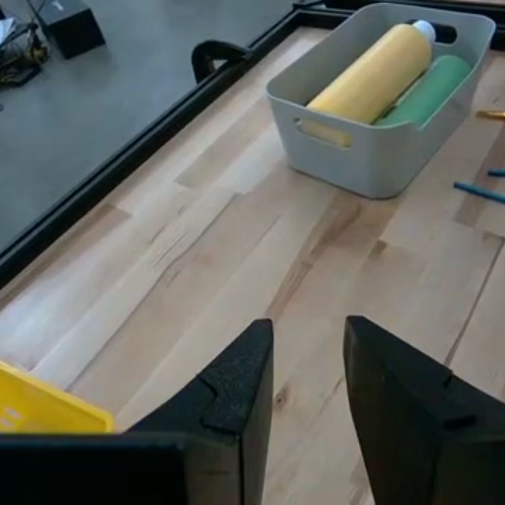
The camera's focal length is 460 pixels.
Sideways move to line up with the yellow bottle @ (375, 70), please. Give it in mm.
right 83 millimetres

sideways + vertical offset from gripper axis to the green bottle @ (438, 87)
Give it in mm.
right 144 millimetres; up 60 millimetres

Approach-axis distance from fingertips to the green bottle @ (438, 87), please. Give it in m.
0.340 metres

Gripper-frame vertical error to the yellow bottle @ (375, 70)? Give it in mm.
up 73 millimetres

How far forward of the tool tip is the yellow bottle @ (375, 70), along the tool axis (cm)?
32.7 centimetres

